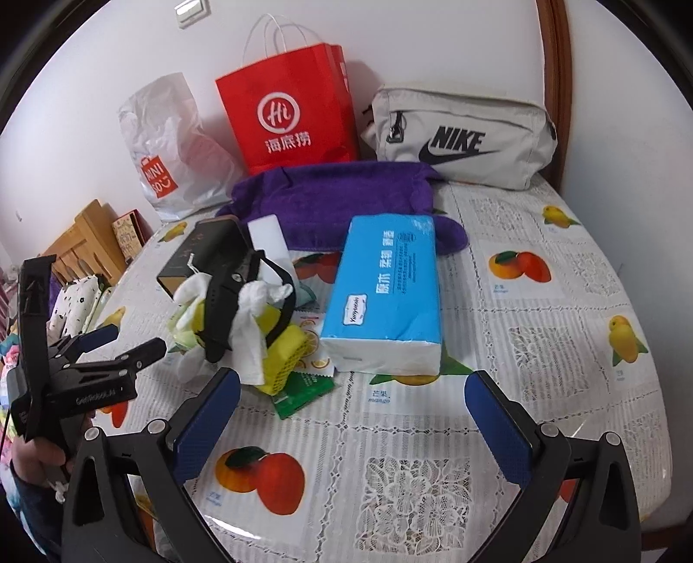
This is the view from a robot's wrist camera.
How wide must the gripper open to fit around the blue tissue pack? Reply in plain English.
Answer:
Edge to edge, the blue tissue pack spans 8 cm.
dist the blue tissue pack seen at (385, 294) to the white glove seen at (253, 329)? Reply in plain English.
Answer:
The blue tissue pack and the white glove are 11 cm apart.
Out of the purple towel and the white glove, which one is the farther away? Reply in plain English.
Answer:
In this photo, of the purple towel and the white glove, the more distant one is the purple towel.
